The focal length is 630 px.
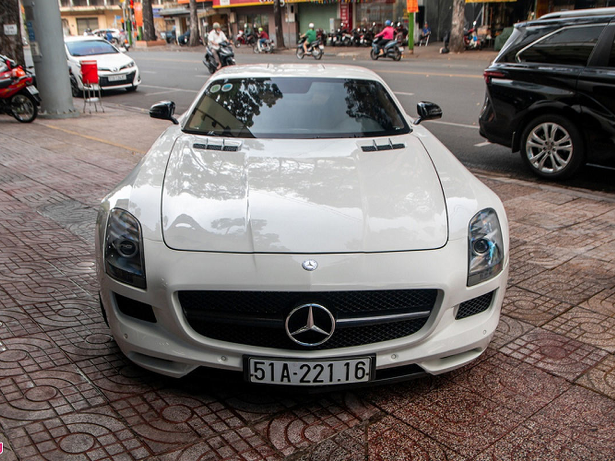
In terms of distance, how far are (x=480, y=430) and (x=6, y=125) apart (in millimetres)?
11750

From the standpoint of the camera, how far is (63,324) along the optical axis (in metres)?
3.83

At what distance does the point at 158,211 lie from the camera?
3078 mm

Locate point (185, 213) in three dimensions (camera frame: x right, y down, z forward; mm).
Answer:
(-592, -82, 3054)

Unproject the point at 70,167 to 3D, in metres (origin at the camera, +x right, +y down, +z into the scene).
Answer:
(-3.10, -0.82, 8.23)

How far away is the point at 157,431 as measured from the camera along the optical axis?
2799 mm

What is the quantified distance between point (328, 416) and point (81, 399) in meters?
1.19

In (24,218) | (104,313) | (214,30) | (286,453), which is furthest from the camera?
(214,30)

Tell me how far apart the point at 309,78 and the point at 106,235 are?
2.08 meters

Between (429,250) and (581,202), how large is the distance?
417 cm

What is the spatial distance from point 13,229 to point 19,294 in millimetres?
1629

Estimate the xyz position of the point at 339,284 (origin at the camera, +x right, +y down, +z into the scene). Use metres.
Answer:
(0.14, 0.23, 2.73)

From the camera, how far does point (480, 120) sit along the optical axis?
7.79m

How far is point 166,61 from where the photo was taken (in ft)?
99.1

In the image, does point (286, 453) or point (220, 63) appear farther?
point (220, 63)

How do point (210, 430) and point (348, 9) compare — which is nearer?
point (210, 430)

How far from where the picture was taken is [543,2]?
30.0 meters

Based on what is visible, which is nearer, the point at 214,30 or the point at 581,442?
the point at 581,442

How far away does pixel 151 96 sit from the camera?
1648 centimetres

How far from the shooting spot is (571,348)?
11.7 feet

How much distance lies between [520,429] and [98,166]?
266 inches

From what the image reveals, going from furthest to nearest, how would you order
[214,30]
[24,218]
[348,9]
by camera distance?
1. [348,9]
2. [214,30]
3. [24,218]

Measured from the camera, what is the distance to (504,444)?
272 cm
